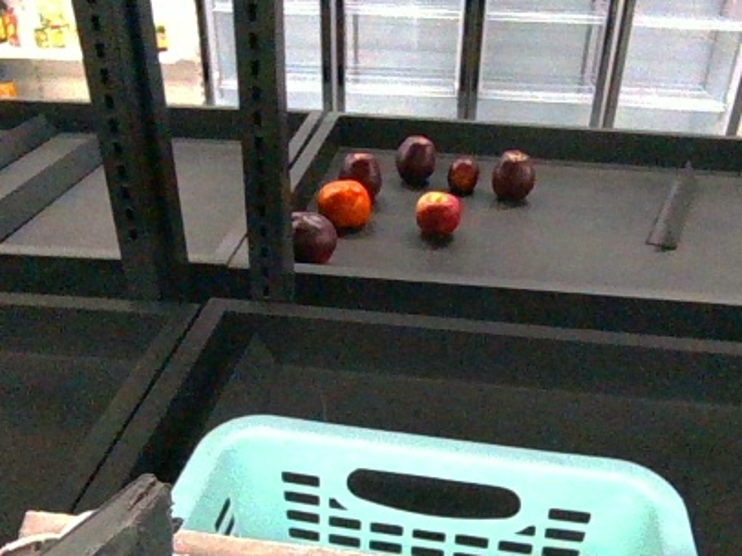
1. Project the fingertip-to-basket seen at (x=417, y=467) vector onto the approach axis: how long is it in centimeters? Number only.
28.9
